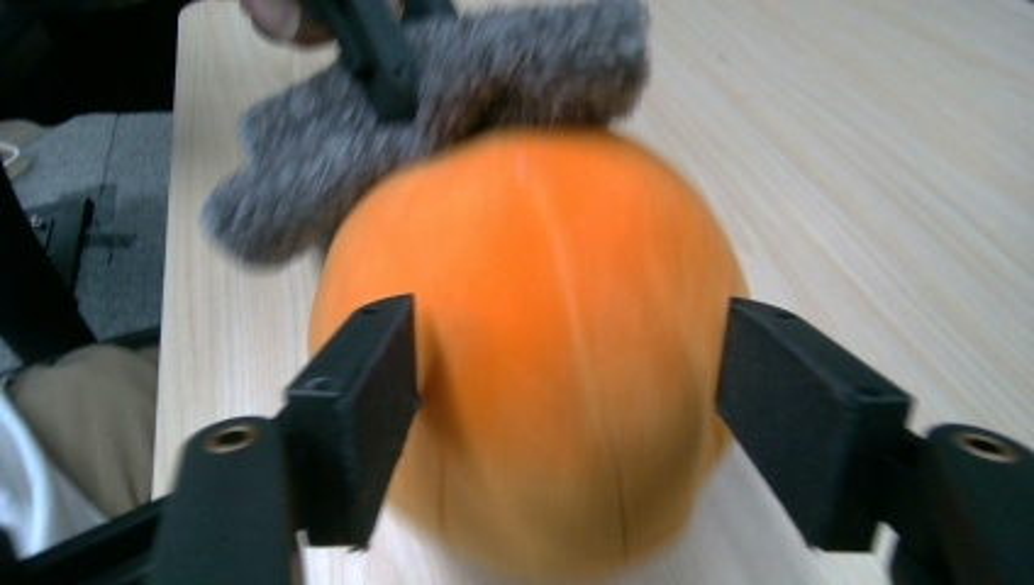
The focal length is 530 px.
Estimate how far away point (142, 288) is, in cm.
109.4
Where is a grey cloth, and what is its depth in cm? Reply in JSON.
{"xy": [537, 67], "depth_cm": 13.5}
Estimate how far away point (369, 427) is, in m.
0.072
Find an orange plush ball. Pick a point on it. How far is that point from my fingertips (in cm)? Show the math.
Where the fingertips would meet: pixel (558, 323), depth ≈ 11.2 cm
Orange plush ball: pixel (549, 242), depth ≈ 11.9 cm
Ahead = object depth - fingertip depth = 11.9 - 11.2 = 0.7 cm
Right of the fingertips ≈ -0.1 cm
Down from the fingertips ≈ -1.8 cm
Total distance = √(ahead² + right² + down²) = √(0.7² + (-0.1)² + (-1.8)²) = 1.9 cm
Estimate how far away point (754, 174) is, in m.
0.278
